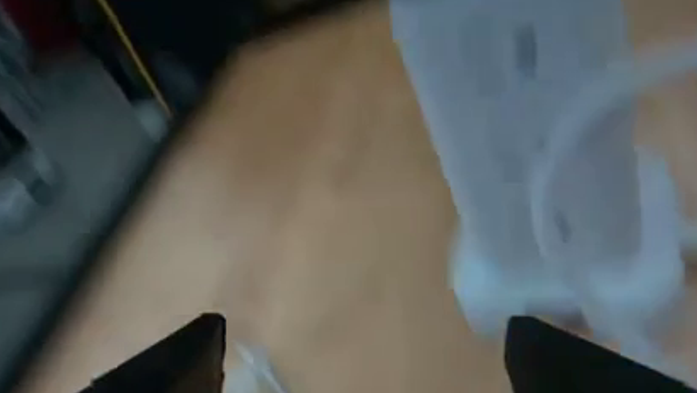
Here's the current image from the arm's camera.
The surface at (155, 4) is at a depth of 130.1 cm.
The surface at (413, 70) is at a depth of 18.1 cm.
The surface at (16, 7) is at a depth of 363.5 cm.
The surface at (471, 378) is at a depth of 22.8 cm.
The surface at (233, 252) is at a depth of 36.5 cm.
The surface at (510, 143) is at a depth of 18.0 cm.
